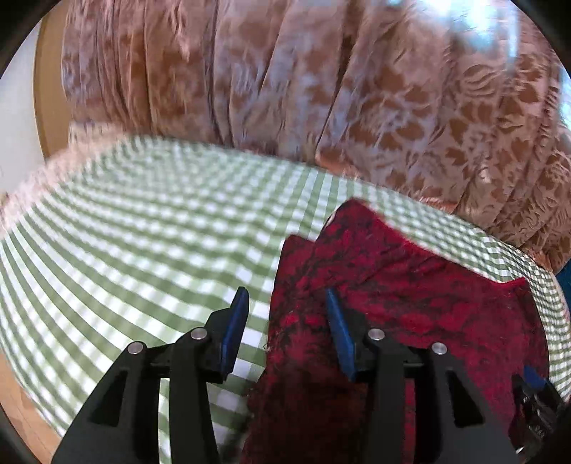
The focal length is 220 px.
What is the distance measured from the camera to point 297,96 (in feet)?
1.087

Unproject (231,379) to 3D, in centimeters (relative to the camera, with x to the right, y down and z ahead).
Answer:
(-4.0, 10.5, 13.7)

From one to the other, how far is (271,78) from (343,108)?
14.0cm

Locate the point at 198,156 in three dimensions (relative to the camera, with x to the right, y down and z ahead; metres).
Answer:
(-0.172, -0.166, 0.394)

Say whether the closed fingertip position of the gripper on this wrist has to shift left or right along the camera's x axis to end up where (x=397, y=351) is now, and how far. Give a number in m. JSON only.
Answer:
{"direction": "right", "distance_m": 0.041}

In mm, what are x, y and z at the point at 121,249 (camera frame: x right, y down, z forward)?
(-201, 12, 215)

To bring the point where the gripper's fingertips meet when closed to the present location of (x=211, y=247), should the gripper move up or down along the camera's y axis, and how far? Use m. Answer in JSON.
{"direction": "up", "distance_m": 0.026}

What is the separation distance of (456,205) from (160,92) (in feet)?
2.410

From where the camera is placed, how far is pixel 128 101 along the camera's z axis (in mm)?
371

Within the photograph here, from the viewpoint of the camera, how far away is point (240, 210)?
0.285m

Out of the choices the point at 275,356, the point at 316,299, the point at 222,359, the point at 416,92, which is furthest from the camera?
the point at 416,92

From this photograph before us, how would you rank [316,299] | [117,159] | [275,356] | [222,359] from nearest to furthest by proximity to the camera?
[222,359] < [275,356] < [316,299] < [117,159]

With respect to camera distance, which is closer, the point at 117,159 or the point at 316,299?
the point at 316,299

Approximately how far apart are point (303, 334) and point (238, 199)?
23.1 centimetres

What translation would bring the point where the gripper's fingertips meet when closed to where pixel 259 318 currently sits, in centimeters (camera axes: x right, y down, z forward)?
(-2.2, 3.4, 5.0)

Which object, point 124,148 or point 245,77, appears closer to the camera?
point 245,77

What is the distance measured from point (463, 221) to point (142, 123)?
0.828m

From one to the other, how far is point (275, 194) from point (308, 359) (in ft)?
0.840

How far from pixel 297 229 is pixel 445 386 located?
0.786 ft

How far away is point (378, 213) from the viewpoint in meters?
0.334

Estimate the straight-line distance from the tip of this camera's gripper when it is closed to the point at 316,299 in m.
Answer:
0.020

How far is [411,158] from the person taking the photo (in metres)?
0.377

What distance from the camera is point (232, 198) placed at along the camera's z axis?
302mm

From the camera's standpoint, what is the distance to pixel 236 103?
35.7cm

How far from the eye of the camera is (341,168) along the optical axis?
1.428ft

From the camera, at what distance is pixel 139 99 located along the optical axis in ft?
1.202

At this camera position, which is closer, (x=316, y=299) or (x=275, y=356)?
(x=275, y=356)
